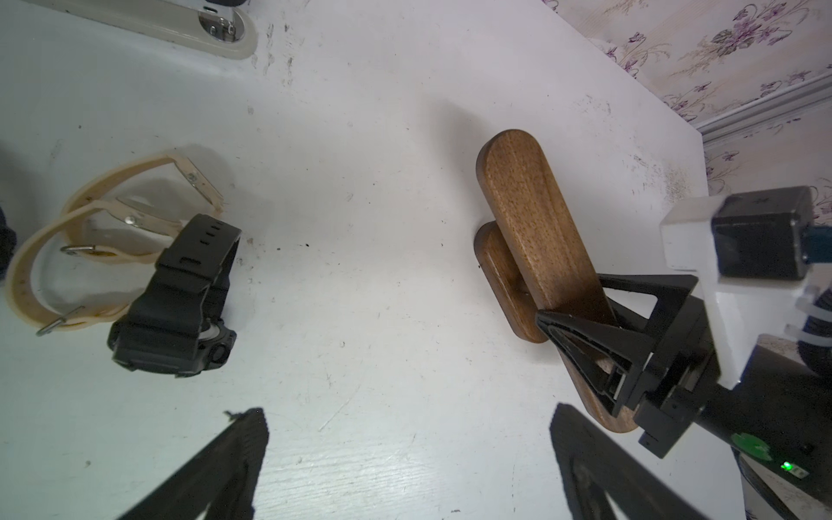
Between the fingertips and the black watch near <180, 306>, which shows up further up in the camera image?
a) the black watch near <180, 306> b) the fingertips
a) the black watch near <180, 306>
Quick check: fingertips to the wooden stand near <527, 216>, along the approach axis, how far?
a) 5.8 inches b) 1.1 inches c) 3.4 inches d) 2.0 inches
a) 5.8 inches
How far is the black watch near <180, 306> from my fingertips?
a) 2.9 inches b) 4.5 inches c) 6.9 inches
b) 4.5 inches
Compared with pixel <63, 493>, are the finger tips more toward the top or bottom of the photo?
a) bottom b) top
b) top
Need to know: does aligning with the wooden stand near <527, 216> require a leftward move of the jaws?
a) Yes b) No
b) No
